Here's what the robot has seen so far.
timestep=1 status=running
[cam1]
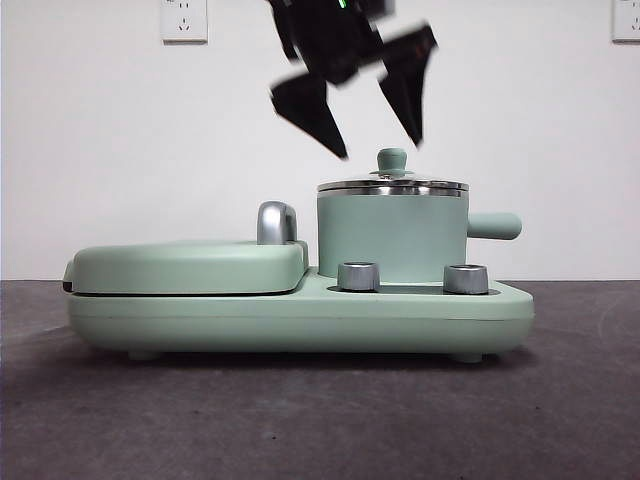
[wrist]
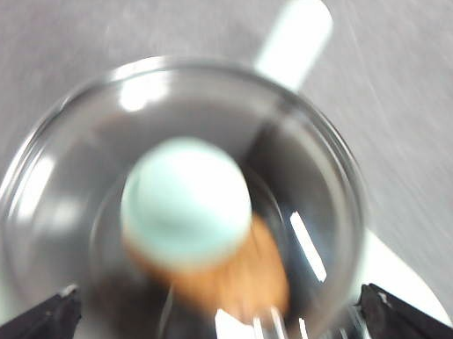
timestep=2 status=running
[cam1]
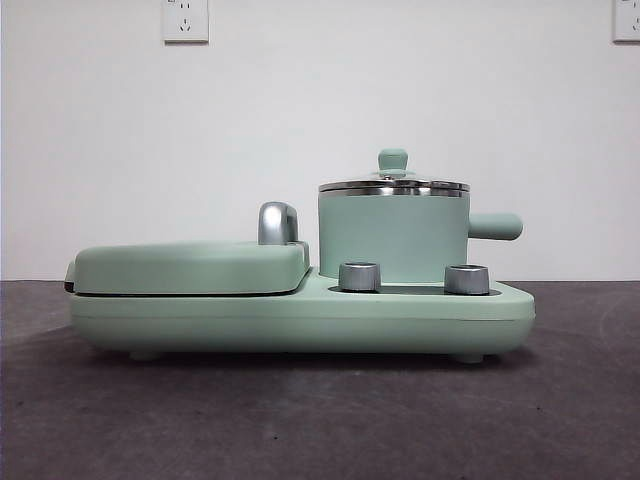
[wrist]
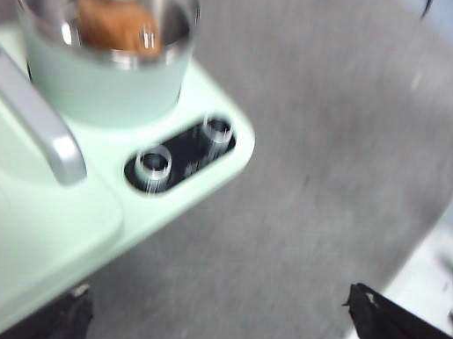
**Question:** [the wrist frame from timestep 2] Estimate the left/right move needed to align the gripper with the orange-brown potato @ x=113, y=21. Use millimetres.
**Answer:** left 94

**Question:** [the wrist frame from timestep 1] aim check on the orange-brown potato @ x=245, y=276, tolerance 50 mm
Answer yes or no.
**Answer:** yes

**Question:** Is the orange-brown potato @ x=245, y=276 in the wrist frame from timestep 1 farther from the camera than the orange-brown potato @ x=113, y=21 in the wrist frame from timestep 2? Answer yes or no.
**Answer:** no

